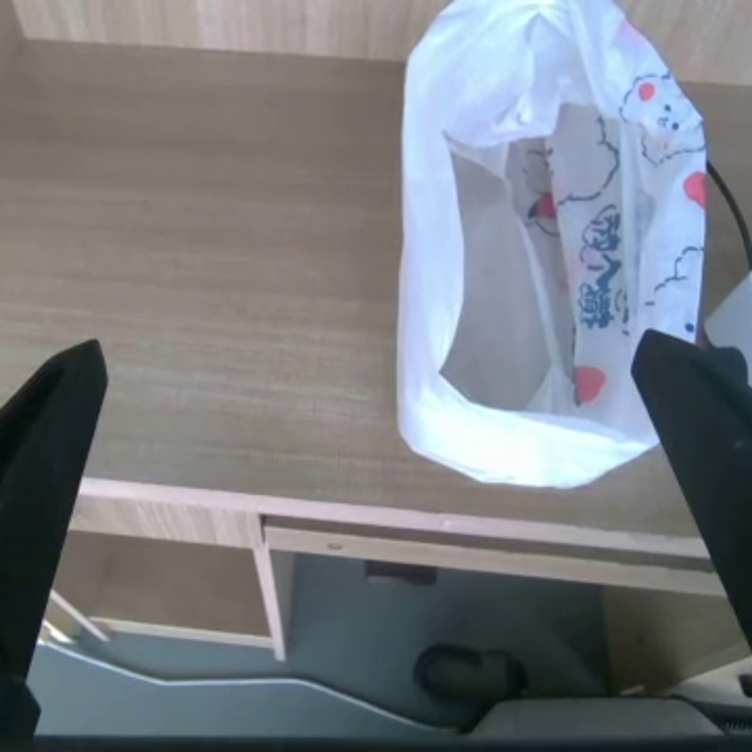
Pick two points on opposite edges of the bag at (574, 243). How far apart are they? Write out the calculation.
Real size ≈ 17.6 cm
Edges: (405, 239), (701, 246)
Size in pixels = sqrt((701 - 405)^2 + (246 - 239)^2) = 296 px
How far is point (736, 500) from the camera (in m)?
0.100
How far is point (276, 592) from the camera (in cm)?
72.7
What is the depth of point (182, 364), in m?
0.477
